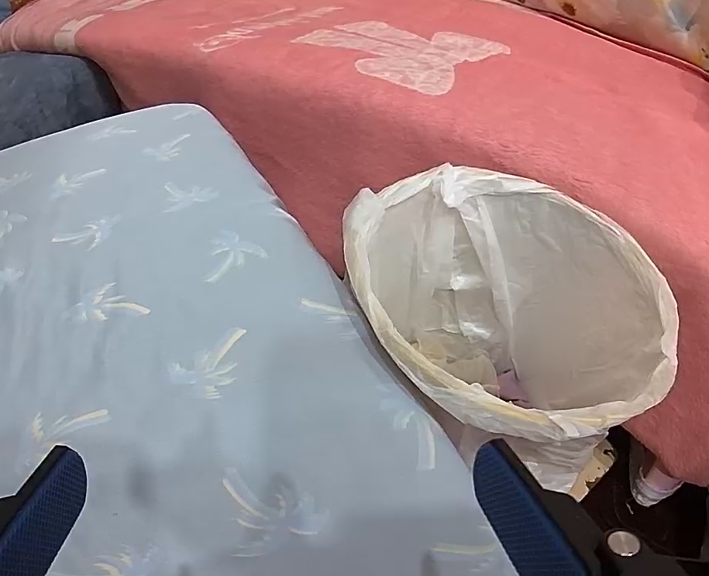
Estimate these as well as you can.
How far is pixel <369, 450> from where the picture was taken? Roughly is fine.
22 centimeters
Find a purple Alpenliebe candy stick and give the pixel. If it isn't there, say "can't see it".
can't see it
Pick the nearer of pixel <577, 148> and pixel <413, 571>.
Pixel <413, 571>
